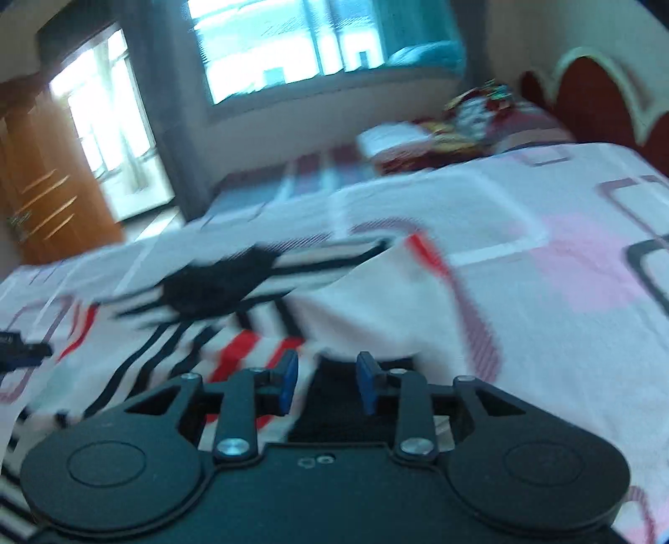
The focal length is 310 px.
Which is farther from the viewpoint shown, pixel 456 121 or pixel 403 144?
pixel 456 121

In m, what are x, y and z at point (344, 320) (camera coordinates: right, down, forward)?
(0.012, 0.029, 0.247)

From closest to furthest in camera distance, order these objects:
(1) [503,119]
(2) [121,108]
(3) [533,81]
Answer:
(1) [503,119] → (3) [533,81] → (2) [121,108]

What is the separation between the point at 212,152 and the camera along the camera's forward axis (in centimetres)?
177.0

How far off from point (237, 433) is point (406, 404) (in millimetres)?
44

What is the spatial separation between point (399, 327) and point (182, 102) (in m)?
2.006

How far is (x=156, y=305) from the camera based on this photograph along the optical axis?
1.122 ft

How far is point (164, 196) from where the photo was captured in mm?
3251

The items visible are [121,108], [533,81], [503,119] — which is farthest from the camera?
[121,108]

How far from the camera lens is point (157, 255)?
1.490ft

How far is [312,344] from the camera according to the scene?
241 millimetres

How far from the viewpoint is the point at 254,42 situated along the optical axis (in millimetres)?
1519

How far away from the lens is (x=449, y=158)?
116.4 centimetres

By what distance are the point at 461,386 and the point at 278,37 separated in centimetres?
220.7

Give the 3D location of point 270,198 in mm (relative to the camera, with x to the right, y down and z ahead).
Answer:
(-274, -395, 1366)

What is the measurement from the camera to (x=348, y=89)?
1.629 m

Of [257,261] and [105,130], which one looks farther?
[105,130]

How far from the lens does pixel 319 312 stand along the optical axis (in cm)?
26.4

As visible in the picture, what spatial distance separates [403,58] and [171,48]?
164.2 cm

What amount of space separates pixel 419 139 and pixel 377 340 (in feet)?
4.022

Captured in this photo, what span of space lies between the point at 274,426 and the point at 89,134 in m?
4.474

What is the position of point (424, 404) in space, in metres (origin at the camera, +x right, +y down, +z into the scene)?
(0.025, 0.032, 0.075)

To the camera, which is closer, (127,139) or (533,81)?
(533,81)
